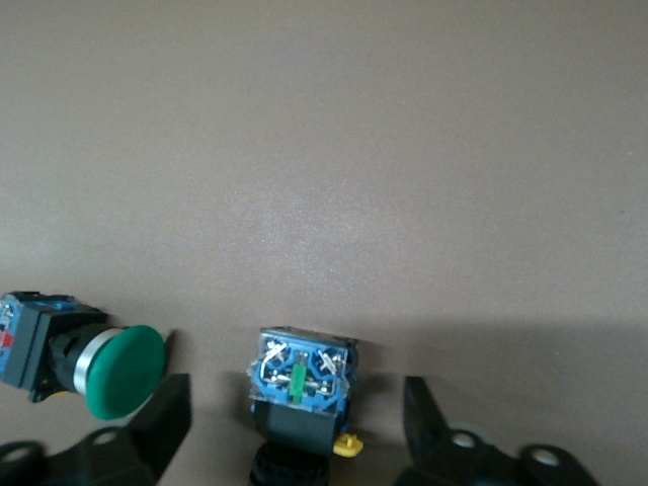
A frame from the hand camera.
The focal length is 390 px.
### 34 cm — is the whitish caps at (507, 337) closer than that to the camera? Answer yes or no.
no whitish caps visible

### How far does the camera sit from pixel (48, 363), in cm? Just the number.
15.7

